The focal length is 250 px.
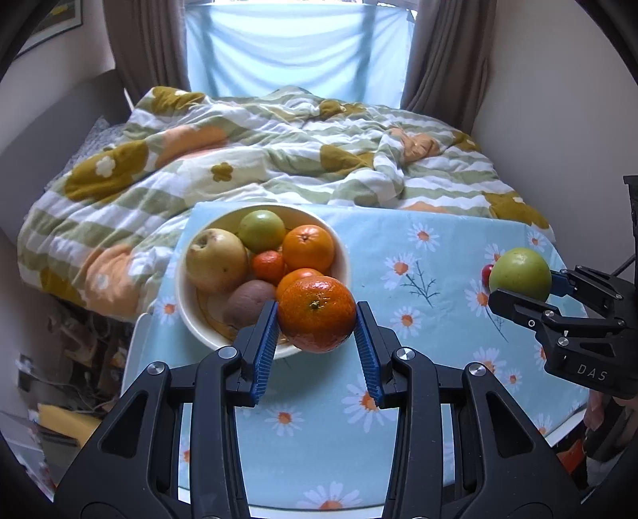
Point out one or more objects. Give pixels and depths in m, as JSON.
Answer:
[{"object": "round orange mandarin", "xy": [317, 313], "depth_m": 0.097}]

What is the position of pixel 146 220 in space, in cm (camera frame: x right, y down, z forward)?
(-48.0, -6.5, 56.9)

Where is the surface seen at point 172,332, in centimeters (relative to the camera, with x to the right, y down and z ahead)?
(-16.8, 10.2, 23.6)

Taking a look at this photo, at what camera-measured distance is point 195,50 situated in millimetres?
973

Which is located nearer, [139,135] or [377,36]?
[139,135]

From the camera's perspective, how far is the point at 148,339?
0.22 meters

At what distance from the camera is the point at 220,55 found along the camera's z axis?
1.05 metres

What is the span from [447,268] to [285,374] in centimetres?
25.5

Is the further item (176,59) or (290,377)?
(176,59)

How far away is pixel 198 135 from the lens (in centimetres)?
70.1

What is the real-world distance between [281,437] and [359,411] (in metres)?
0.08

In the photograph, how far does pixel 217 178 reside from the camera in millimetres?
653

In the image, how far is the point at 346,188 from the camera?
1.848ft

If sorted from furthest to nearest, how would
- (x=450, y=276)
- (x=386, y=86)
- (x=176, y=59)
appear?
(x=386, y=86) → (x=176, y=59) → (x=450, y=276)

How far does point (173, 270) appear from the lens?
0.28 m

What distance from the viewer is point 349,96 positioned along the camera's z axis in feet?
4.27

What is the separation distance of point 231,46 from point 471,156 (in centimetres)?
139.6
